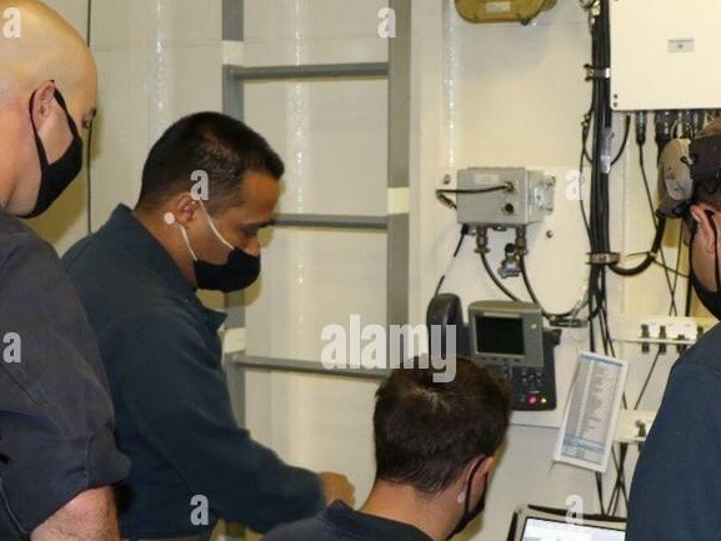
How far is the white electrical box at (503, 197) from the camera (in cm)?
402.0
